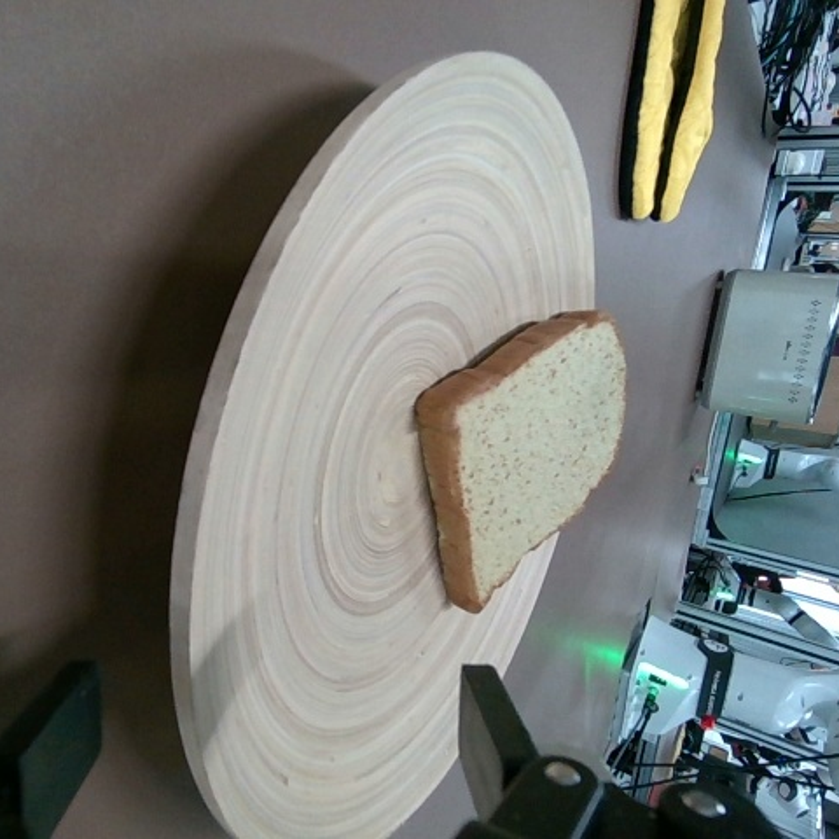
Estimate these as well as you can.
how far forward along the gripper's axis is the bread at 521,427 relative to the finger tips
15.2 centimetres in the pointing direction.

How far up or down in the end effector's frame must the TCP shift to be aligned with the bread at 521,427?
The up/down offset of the bread at 521,427 from the tool axis, in the gripper frame, is 4.9 centimetres up.

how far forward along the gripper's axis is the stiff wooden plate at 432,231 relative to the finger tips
8.9 centimetres in the pointing direction.

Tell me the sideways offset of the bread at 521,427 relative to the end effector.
Roughly 10.1 centimetres to the right for the bread at 521,427.

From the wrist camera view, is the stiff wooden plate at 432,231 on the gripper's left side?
no

